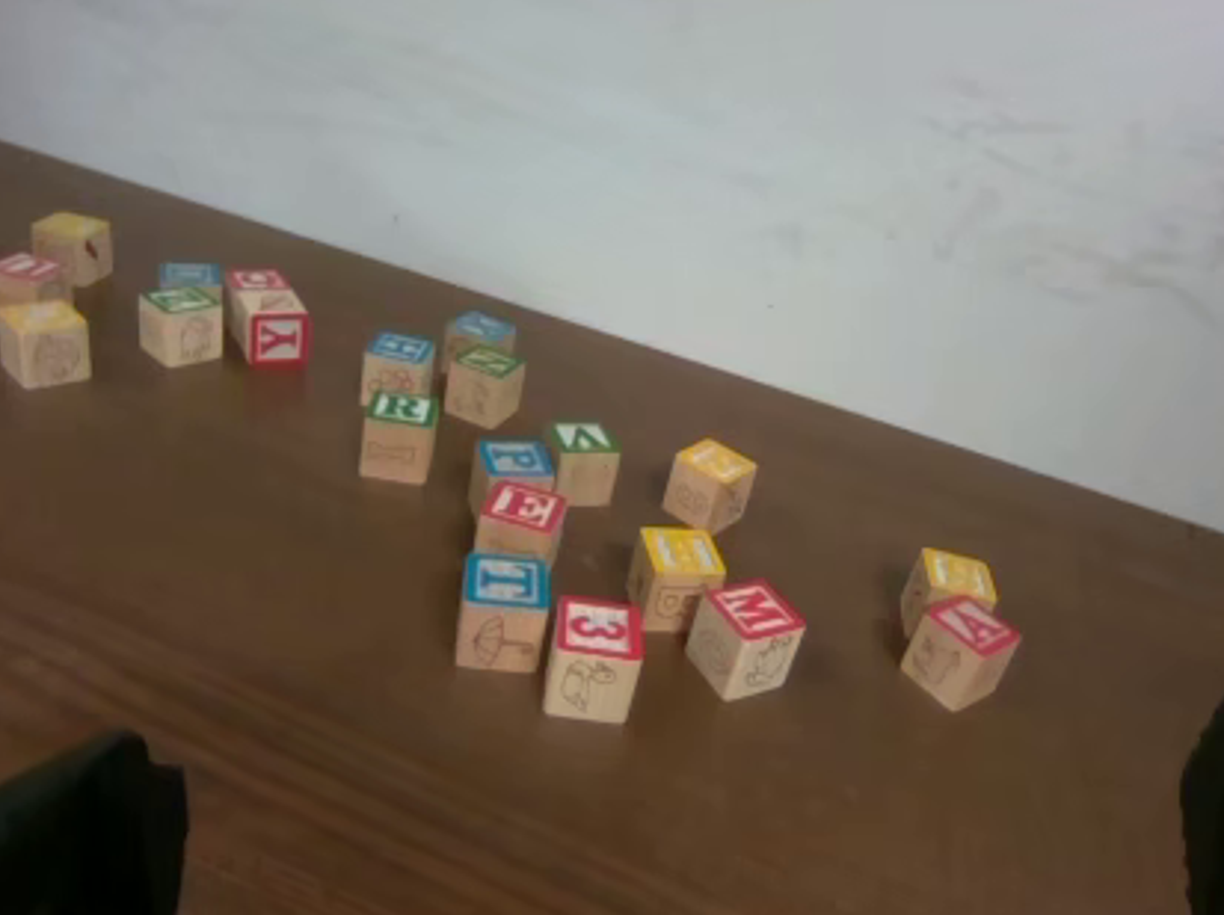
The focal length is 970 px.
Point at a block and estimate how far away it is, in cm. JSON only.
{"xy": [597, 658], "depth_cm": 32.8}
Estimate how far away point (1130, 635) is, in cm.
46.9
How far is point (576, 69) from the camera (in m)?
0.588
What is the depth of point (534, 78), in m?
0.598
